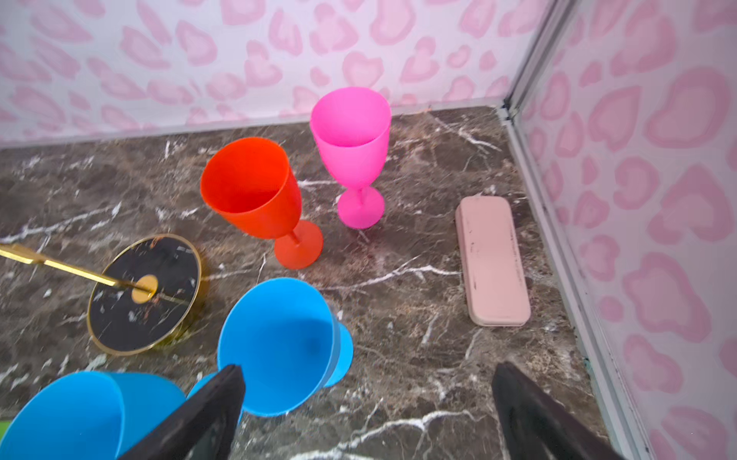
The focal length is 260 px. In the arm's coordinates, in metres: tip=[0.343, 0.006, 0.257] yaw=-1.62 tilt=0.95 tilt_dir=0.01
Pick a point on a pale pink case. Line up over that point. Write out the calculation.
Pale pink case: at (497, 298)
Spot straight below the gripper: (380, 376)
Offset right in the image ≈ 0.146 m
Offset up in the image ≈ 0.077 m
Image right, in the arm's axes = (cos(yaw), sin(yaw)) = (cos(-1.62), sin(-1.62)) = (-0.049, -0.999)
Image up, in the arm's axes = (-sin(yaw), cos(yaw)) = (0.999, -0.049)
Move = offset right × image right + offset up × image up = 0.146 × (-0.049, -0.999) + 0.077 × (0.999, -0.049) = (0.070, -0.150) m
Target = tip + move = (0.343, 0.006) + (0.070, -0.150) = (0.413, -0.144) m
Length of the move = √(0.070² + (-0.150)²) = 0.166 m
Lined up to begin with (within 0.02 m)? 0.166 ≥ 0.02, so no
